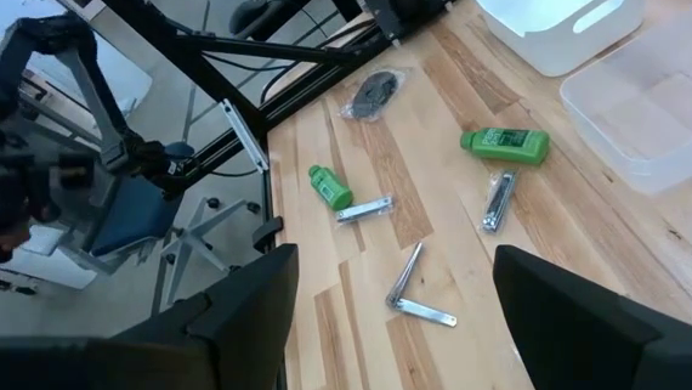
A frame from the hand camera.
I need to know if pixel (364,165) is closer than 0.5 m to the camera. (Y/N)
N
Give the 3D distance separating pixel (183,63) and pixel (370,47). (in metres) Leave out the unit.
0.330
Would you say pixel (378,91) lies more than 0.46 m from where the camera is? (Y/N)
Y
